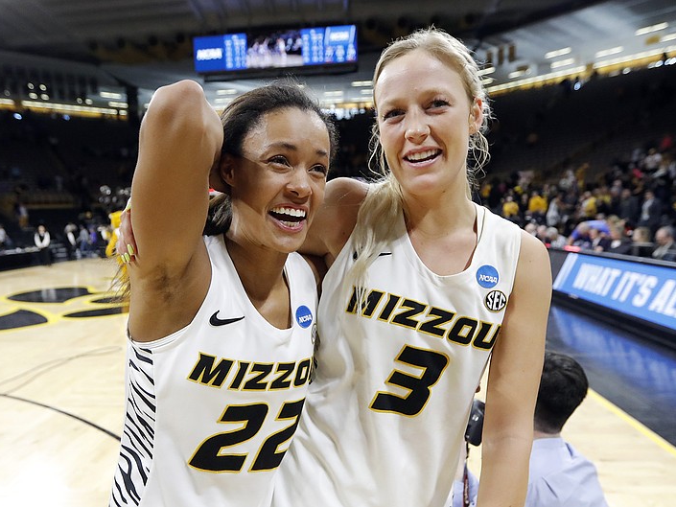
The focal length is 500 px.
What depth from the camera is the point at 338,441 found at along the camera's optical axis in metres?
1.23

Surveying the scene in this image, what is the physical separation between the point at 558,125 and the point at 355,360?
18.8 metres

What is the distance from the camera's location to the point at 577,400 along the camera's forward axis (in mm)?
1852

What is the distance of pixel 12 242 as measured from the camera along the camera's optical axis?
14.8m

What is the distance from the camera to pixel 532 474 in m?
1.68

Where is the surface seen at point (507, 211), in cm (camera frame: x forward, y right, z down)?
(1067, 356, -89)

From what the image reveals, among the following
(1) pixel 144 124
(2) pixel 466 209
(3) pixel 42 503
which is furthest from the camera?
(3) pixel 42 503

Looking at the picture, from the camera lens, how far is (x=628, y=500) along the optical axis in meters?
2.56

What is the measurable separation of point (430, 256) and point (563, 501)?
977 mm

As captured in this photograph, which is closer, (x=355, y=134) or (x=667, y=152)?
(x=667, y=152)

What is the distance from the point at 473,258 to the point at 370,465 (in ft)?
1.81

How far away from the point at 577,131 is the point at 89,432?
1772 cm

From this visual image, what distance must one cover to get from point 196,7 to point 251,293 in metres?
12.8

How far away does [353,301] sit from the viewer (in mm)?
1219

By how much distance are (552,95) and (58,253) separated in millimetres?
17338

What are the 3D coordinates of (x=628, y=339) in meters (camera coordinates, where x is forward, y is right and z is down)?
(5.12, 2.91, 0.86)

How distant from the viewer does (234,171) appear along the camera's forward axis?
3.48 ft

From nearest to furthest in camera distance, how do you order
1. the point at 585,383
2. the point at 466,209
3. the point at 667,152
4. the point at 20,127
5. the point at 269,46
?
1. the point at 466,209
2. the point at 585,383
3. the point at 269,46
4. the point at 667,152
5. the point at 20,127

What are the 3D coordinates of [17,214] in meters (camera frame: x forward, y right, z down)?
(16.82, -10.86, -1.33)

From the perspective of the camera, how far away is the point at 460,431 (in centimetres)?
123

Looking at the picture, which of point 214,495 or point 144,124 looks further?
point 214,495

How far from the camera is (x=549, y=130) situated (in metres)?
17.9

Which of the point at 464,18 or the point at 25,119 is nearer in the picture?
the point at 464,18
